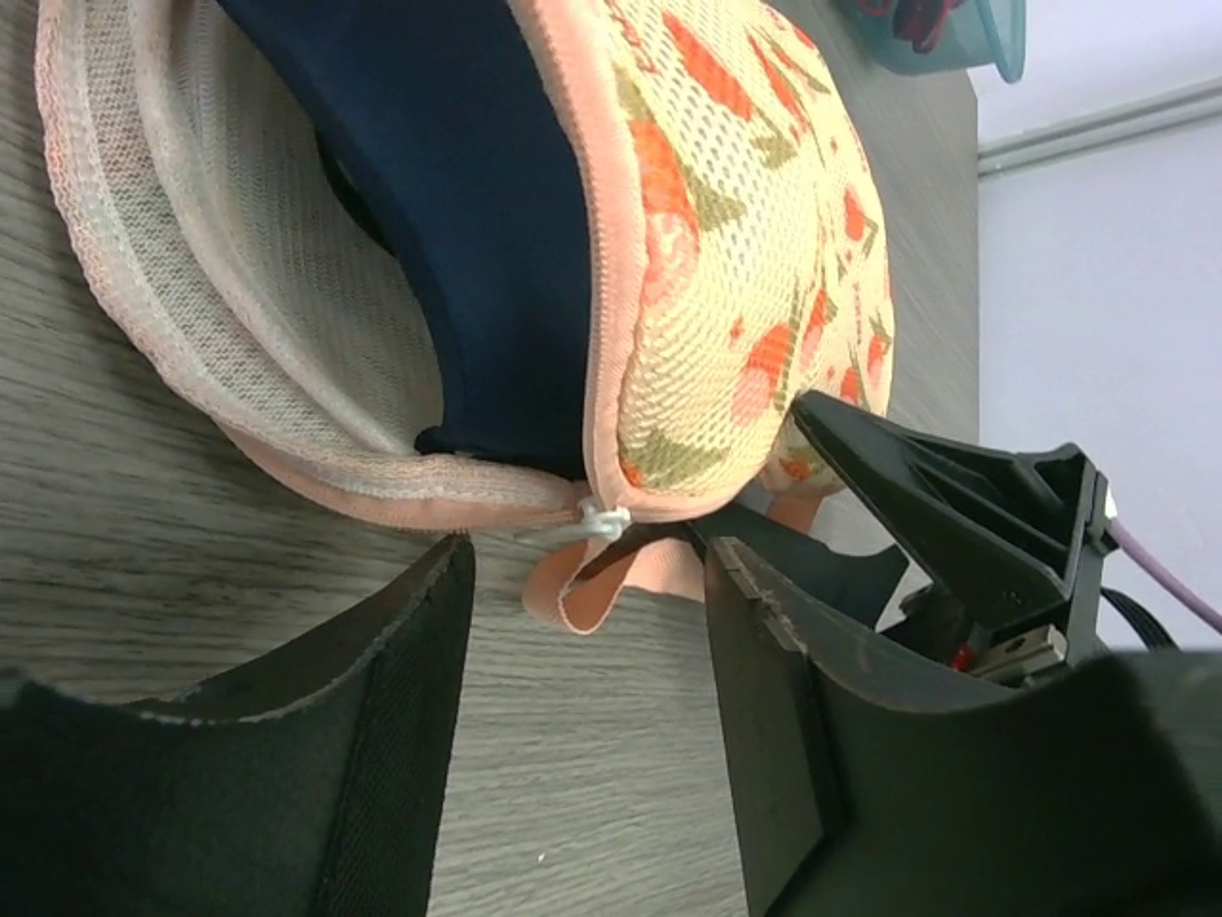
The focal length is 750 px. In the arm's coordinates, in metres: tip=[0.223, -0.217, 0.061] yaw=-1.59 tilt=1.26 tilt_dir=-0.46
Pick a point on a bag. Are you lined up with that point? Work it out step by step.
Bag: pixel (634, 234)
Where the gripper would land if it went straight down: (430, 558)
Gap right in the picture: about -0.040 m, ignoring height (the point only appears right of the landing spot because of the viewpoint)
Gap up in the picture: about 0.041 m
Picture right, in the arm's axes = (cos(yaw), sin(yaw)) = (cos(-1.59), sin(-1.59)) = (-0.019, -1.000)
Picture up, in the arm's axes = (-sin(yaw), cos(yaw)) = (1.000, -0.019)
Move = gap right * picture right + gap up * picture up = -0.040 * (-0.019, -1.000) + 0.041 * (1.000, -0.019) = (0.042, 0.039) m
Goal = tip + move = (0.223, -0.217) + (0.042, 0.039) = (0.265, -0.178) m
Length of the move = sqrt(0.042^2 + 0.039^2) = 0.057 m
Lined up (within 0.02 m)? 0.057 >= 0.02, so no
